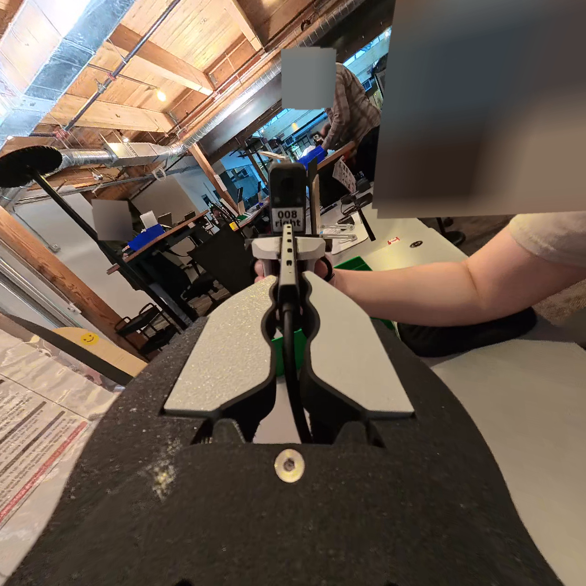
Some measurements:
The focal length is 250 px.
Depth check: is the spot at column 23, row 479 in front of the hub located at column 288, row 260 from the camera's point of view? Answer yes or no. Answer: No
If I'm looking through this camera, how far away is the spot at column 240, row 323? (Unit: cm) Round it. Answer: 9
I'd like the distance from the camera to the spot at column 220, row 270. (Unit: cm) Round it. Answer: 157
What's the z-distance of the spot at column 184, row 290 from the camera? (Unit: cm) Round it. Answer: 304
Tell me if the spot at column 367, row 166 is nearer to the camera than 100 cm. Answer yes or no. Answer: No
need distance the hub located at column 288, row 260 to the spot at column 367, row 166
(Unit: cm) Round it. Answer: 224
